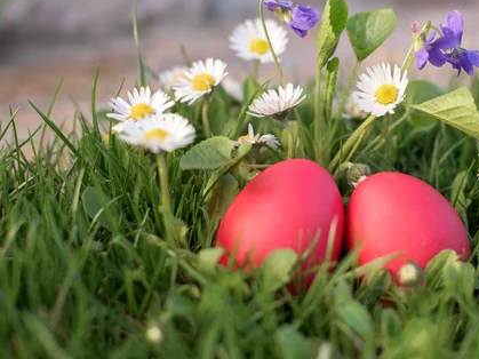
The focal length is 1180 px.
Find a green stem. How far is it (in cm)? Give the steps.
Pixel: (318, 117)
Edges: (317, 161), (318, 66)
Apparent size = sqrt((318 - 317)**2 + (161 - 66)**2) = 95 px
Physical size ~ 3.7 cm
Distance = focal length * physical size / apparent size = 1180 * 3.7 / 95 = 46.0 cm
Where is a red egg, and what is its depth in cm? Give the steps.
Pixel: (284, 215)
Edges: (217, 242), (338, 192)
Apparent size = sqrt((338 - 217)**2 + (242 - 192)**2) = 131 px
Physical size ~ 4.6 cm
Distance = focal length * physical size / apparent size = 1180 * 4.6 / 131 = 41.4 cm
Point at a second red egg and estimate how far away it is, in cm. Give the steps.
Pixel: (401, 222)
Edges: (348, 208), (468, 237)
Apparent size = sqrt((468 - 348)**2 + (237 - 208)**2) = 123 px
Physical size ~ 4.4 cm
Distance = focal length * physical size / apparent size = 1180 * 4.4 / 123 = 42.2 cm
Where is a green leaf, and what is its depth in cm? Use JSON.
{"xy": [456, 112], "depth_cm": 43.8}
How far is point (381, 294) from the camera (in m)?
0.42
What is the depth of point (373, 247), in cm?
41.6
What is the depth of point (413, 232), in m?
0.42
